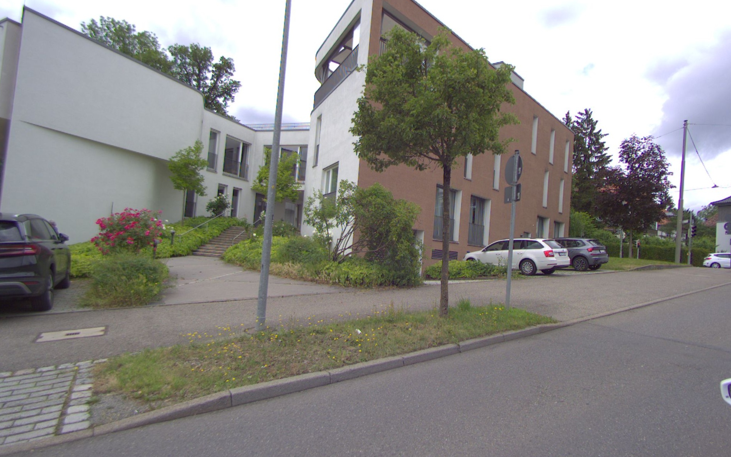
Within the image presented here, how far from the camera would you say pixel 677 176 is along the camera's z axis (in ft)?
89.8

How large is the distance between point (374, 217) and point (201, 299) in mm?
4959

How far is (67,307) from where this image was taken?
7010 mm

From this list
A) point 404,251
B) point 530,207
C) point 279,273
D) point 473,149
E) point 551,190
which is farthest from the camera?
point 551,190

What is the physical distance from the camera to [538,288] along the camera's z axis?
10805mm

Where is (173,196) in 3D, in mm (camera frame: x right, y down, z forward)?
(-11128, -1777, 22239)

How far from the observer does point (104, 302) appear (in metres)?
7.18

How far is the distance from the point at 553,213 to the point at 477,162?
1166 centimetres

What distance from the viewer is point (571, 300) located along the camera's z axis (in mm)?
9104

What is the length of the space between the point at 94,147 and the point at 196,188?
4.50 meters

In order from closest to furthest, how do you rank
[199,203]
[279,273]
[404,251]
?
[404,251], [279,273], [199,203]

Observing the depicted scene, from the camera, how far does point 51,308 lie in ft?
22.7

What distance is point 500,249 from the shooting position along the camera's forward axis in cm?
1589

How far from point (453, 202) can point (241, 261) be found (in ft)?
37.2

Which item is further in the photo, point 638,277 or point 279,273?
point 638,277

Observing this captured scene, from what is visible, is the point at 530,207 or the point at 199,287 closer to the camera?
the point at 199,287

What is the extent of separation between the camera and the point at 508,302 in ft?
27.7

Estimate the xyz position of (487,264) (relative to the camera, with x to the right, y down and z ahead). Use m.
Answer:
(4.68, 1.33, 14.53)

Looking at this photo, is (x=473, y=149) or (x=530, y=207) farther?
(x=530, y=207)

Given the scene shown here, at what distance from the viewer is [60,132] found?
1568cm

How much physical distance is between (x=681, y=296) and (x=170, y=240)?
701 inches

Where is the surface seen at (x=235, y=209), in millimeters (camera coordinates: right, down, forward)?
(-9042, -1254, 26642)

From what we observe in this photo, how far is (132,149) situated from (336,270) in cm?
1355
